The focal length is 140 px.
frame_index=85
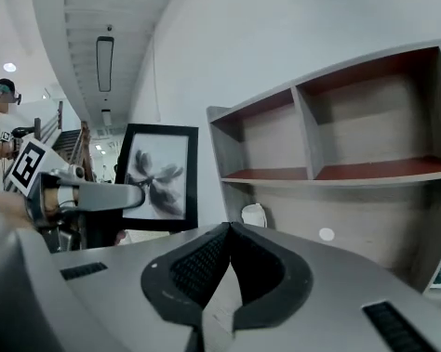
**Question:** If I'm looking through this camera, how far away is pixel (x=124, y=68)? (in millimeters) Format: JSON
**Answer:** {"value_mm": 1677}

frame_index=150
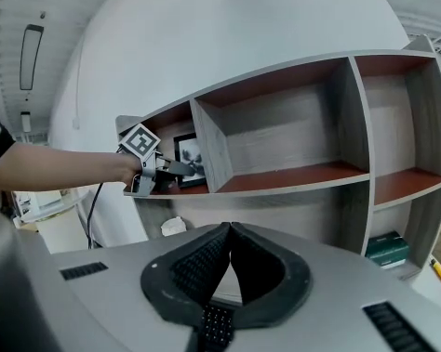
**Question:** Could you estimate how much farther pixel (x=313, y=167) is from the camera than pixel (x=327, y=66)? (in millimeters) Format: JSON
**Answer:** {"value_mm": 129}

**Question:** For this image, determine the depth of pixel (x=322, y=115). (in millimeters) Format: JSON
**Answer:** {"value_mm": 268}

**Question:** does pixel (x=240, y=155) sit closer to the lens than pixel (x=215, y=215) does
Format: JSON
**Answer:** {"value": true}

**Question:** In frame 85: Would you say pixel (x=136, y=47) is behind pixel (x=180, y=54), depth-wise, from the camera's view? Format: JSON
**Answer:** {"value": true}

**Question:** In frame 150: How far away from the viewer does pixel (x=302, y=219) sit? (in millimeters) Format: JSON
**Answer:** {"value_mm": 361}

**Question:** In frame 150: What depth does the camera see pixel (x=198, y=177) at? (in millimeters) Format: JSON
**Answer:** {"value_mm": 398}

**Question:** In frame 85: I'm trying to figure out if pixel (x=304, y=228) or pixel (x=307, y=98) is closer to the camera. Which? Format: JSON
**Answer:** {"value": "pixel (x=307, y=98)"}

